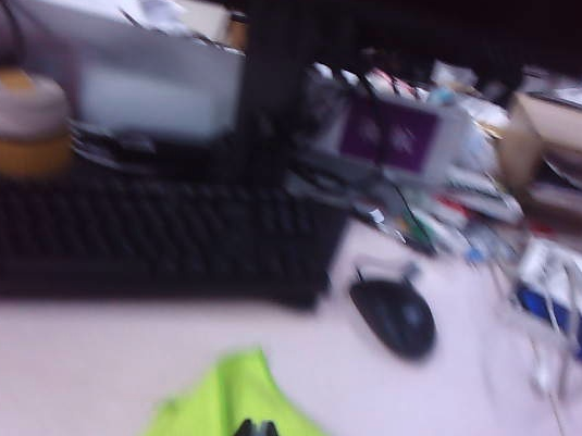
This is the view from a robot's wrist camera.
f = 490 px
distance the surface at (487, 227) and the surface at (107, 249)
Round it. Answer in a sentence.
It's about 49 centimeters.
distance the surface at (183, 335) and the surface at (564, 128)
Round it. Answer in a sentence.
It's about 60 centimeters.
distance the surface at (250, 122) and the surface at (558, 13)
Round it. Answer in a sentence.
It's about 31 centimeters.
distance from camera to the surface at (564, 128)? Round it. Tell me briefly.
70 centimeters, roughly.
